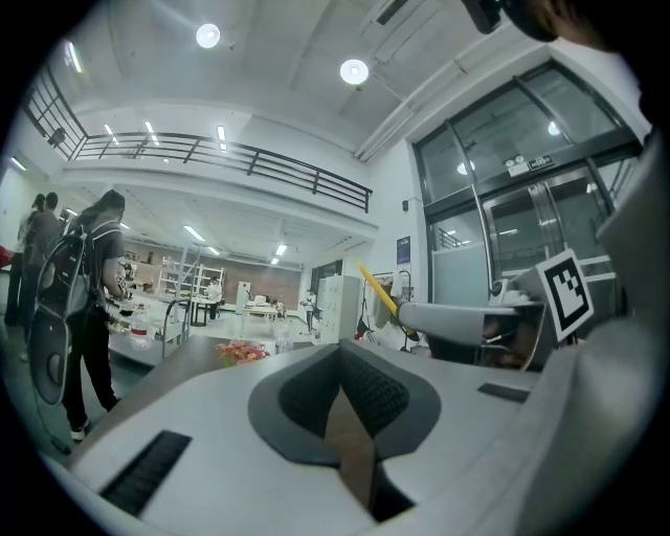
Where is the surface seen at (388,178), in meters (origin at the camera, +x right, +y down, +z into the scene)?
(1.108, -1.807, 2.933)

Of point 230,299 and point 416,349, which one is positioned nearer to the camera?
point 416,349

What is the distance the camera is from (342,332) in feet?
9.833

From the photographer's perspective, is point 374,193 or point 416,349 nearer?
point 416,349

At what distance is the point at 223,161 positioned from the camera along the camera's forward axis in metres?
2.031

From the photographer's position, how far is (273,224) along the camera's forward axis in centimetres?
297.3

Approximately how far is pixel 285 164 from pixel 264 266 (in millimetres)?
3915

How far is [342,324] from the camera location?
302.0cm

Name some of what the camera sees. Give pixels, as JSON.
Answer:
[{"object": "knife", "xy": [378, 289]}]

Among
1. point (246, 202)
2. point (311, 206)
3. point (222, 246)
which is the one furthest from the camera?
point (222, 246)

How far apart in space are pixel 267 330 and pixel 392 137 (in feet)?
18.674

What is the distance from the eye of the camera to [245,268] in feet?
17.209

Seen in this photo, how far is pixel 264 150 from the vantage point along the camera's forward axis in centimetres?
231.1

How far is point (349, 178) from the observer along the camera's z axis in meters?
3.234

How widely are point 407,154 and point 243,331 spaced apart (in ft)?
17.729

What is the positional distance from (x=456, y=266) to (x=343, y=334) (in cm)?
233.1

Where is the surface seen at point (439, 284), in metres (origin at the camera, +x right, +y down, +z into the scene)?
(1.604, 0.282, 2.182)

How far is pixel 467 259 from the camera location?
1855 mm
